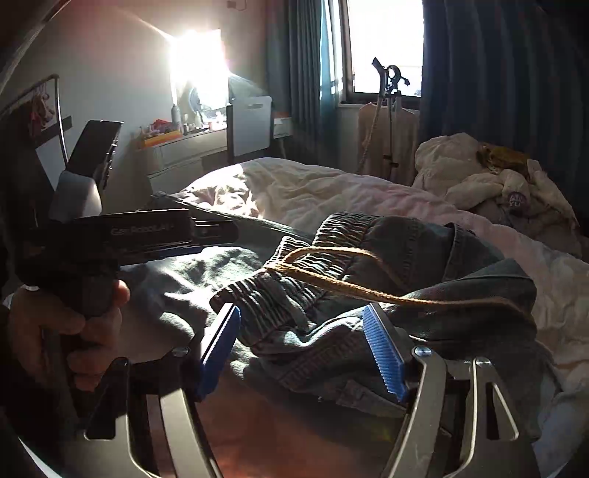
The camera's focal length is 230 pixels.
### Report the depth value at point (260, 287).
approximately 17.1cm

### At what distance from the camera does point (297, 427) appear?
approximately 13.5cm

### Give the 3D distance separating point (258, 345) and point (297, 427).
approximately 7.7cm

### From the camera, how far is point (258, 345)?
approximately 15.4cm

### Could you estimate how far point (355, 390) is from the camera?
approximately 12.1cm

